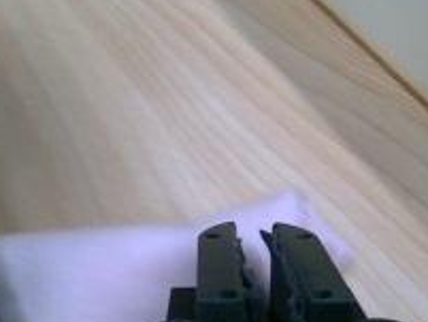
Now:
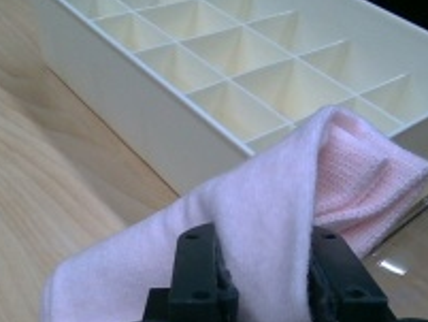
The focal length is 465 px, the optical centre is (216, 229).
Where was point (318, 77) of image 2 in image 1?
out of view
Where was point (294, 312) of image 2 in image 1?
moved
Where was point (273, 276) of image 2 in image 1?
moved
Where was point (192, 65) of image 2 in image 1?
out of view
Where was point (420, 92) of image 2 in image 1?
out of view
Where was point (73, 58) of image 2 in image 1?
out of view
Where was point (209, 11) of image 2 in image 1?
out of view
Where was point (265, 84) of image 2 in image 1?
out of view
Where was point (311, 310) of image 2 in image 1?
on the gripper
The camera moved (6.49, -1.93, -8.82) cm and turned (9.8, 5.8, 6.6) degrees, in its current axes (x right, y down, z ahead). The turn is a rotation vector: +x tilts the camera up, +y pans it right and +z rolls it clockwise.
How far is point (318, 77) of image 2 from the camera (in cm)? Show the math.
Match in image 1: out of view, so can't triangulate
Depth: about 32.1 cm
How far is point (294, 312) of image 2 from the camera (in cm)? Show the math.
Match in image 1: it moved, so can't triangulate
Depth: about 8.0 cm
